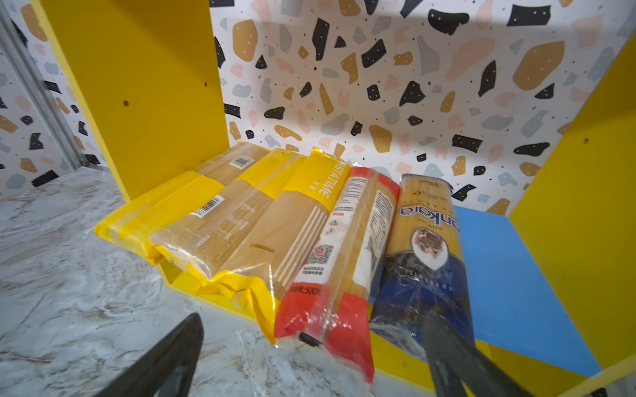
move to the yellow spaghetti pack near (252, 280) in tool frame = 49 millimeters to the left, 58 millimeters down, 79 millimeters forward
